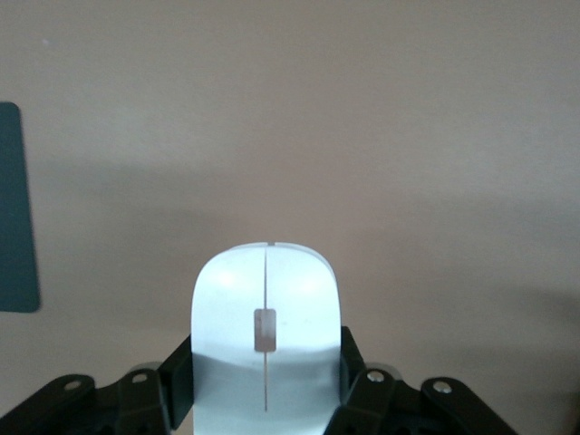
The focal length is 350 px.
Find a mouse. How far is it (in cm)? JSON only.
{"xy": [266, 305], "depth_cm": 13.3}
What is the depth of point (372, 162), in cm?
30.7
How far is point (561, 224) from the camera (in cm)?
30.0
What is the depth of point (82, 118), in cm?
32.5
